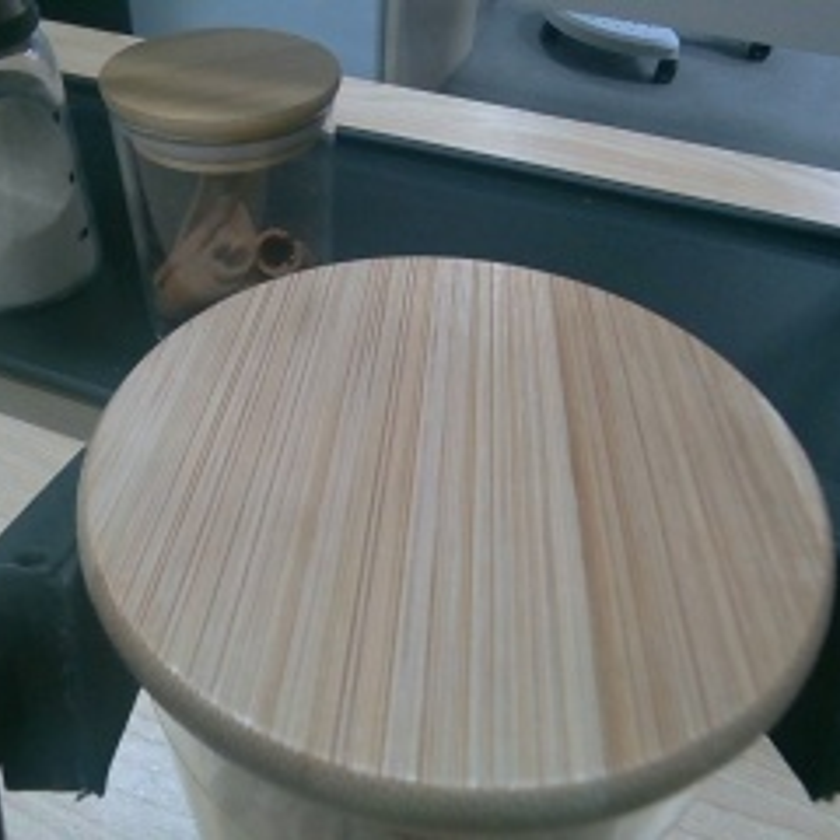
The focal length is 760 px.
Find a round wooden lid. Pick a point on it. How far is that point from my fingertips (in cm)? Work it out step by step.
Where the fingertips would meet: pixel (416, 464), depth ≈ 11.2 cm
Round wooden lid: pixel (456, 526), depth ≈ 6.8 cm
Forward = object depth − fingertip depth = 6.8 − 11.2 = -4.4 cm
Right of the fingertips ≈ 0.0 cm
Down from the fingertips ≈ 0.3 cm
Straight-line distance = √(forward² + right² + down²) = √((-4.4)² + 0.0² + 0.3²) = 4.4 cm
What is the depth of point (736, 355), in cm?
26.2
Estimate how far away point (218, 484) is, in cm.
7.2
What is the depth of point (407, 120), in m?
0.40
